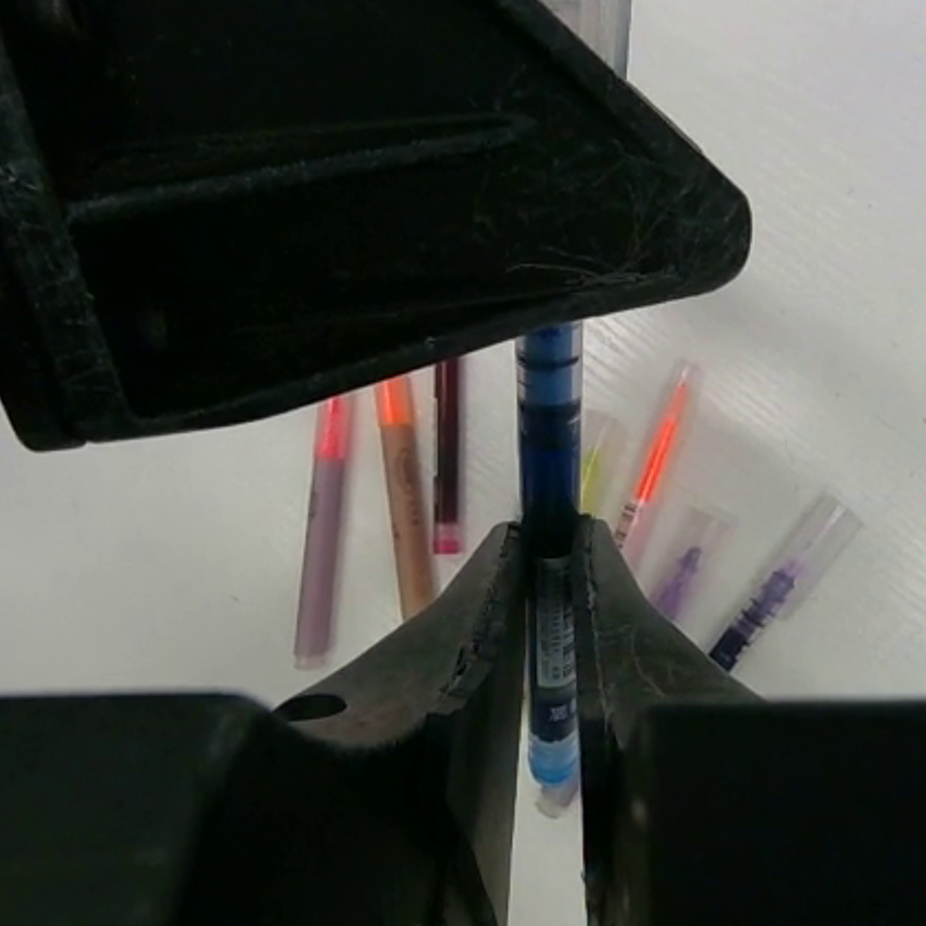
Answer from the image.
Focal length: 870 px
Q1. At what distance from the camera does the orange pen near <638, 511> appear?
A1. 30.7 cm

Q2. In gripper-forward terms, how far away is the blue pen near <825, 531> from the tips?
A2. 8.1 cm

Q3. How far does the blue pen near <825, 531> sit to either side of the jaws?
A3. Right 8.8 cm

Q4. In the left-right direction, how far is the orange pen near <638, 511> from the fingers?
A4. Right 2.6 cm

